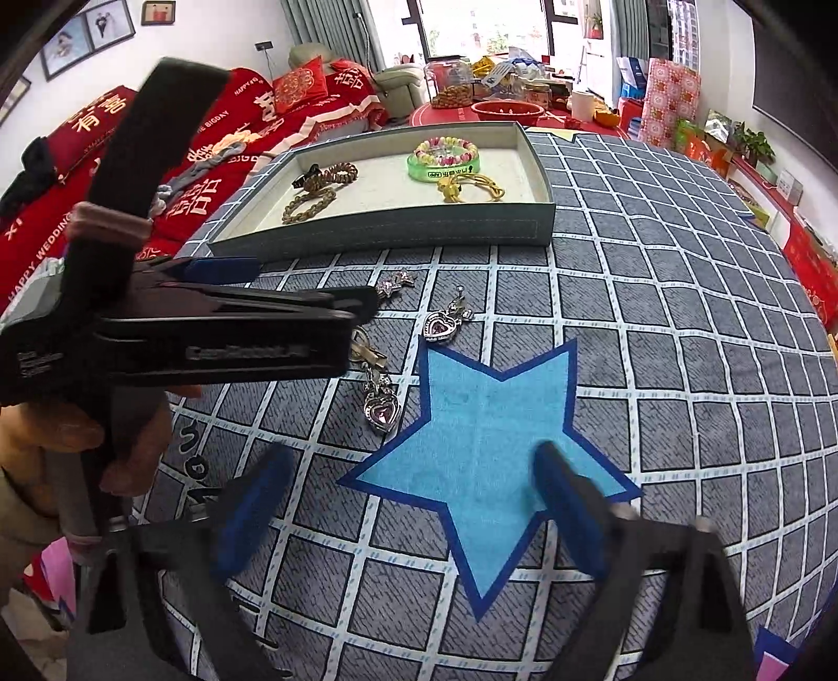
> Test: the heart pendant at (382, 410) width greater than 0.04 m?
Nope.
